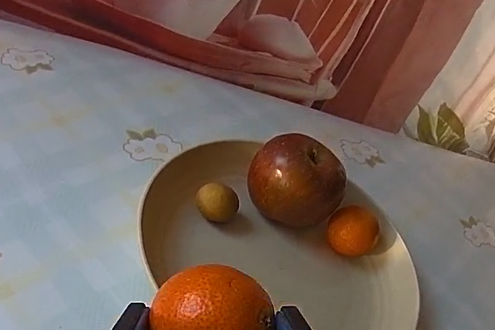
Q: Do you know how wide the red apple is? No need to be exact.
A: Approx. 6 cm
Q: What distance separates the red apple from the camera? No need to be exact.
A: Approx. 36 cm
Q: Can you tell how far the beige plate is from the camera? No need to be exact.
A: Approx. 37 cm
